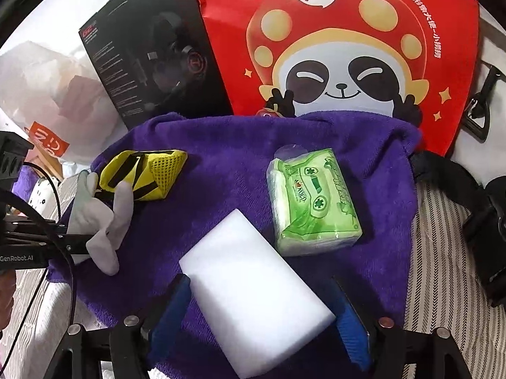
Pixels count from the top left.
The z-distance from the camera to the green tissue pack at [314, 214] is 12.5 cm.
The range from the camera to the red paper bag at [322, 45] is 11.6 cm.
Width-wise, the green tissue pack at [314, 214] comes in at 5.1 cm.
